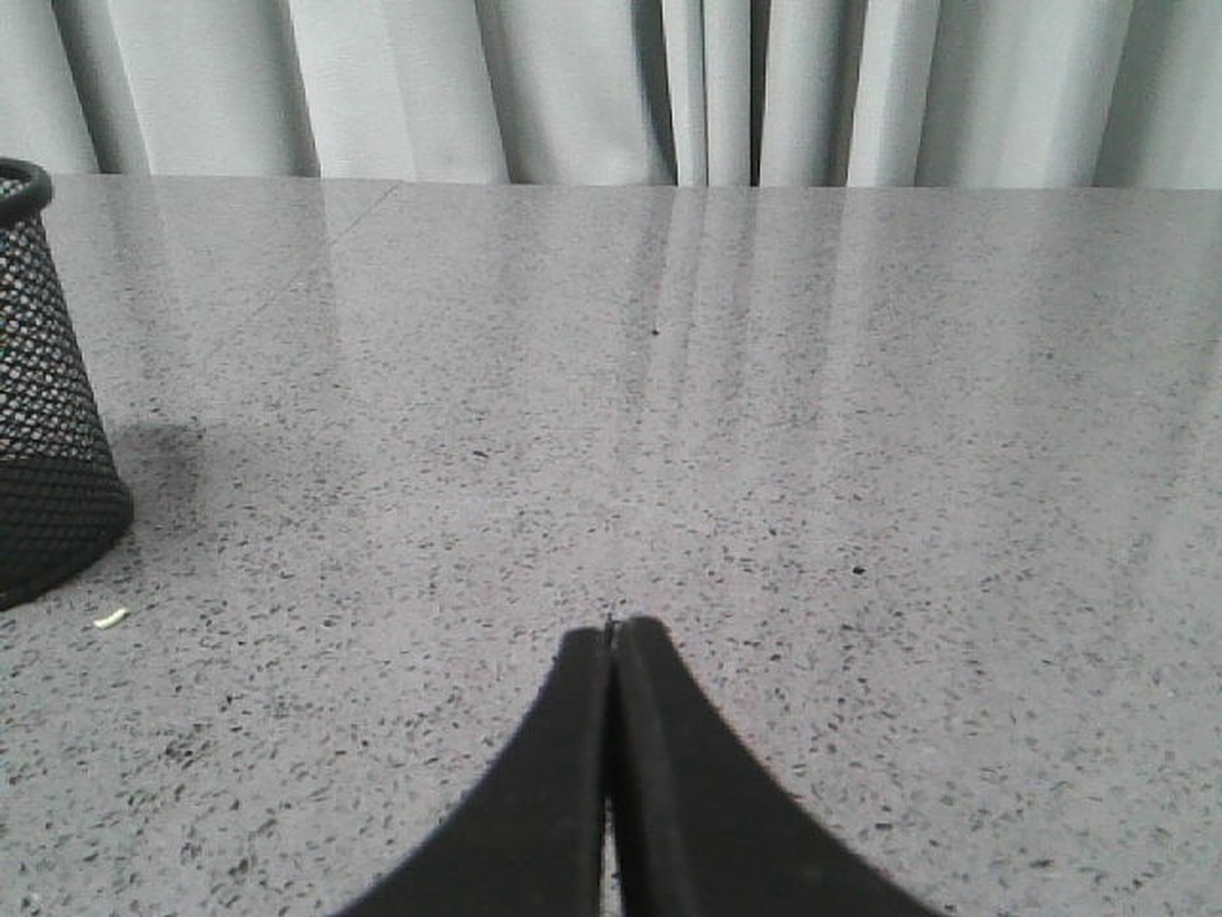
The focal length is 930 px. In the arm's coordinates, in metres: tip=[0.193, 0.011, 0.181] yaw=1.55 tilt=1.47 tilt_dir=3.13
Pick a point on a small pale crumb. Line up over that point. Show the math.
Small pale crumb: pixel (113, 619)
Going straight down, the gripper lands: below the picture
Error right in the picture ≈ -0.128 m
Error up in the picture ≈ 0.101 m
Picture right, in the arm's axes = (cos(yaw), sin(yaw)) = (cos(1.55), sin(1.55)) = (0.021, 1.000)
Picture up, in the arm's axes = (-sin(yaw), cos(yaw)) = (-1.000, 0.021)
Move = error right × picture right + error up × picture up = -0.128 × (0.021, 1.000) + 0.101 × (-1.000, 0.021) = (-0.104, -0.126) m
Goal = tip + move = (0.193, 0.011) + (-0.104, -0.126) = (0.089, -0.115) m
Length of the move = √((-0.104)² + (-0.126)²) = 0.163 m
Lined up before the move (within 0.02 m)? 0.163 ≥ 0.02, so no
